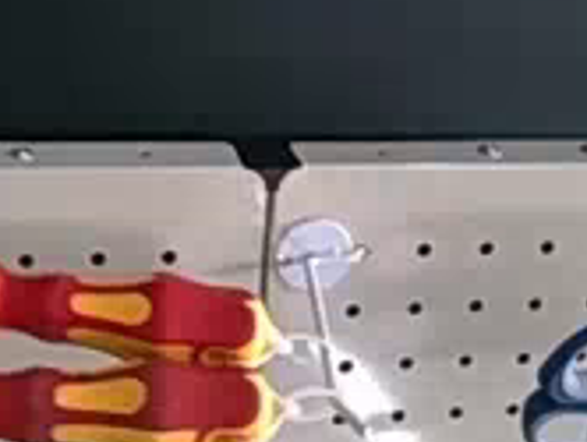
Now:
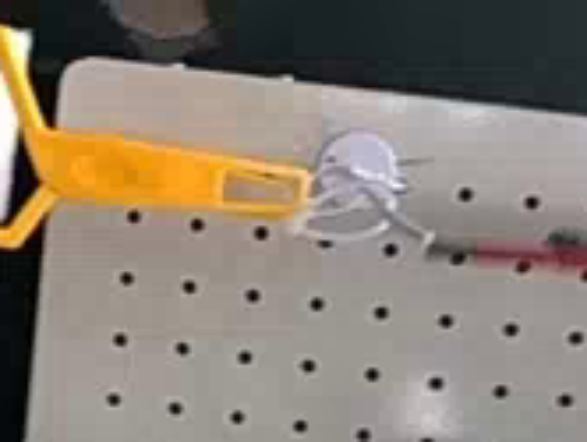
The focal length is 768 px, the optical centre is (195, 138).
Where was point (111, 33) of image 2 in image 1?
out of view
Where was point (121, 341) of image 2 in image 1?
out of view
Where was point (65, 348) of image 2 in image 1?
out of view
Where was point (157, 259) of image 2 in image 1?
out of view
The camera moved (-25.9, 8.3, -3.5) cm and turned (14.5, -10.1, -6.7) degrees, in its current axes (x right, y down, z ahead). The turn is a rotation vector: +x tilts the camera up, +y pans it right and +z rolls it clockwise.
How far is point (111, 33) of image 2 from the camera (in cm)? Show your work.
Same point in image 1: out of view, so can't triangulate
Depth ≈ 38.7 cm
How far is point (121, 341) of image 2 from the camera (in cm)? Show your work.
Same point in image 1: out of view, so can't triangulate
Depth ≈ 35.4 cm
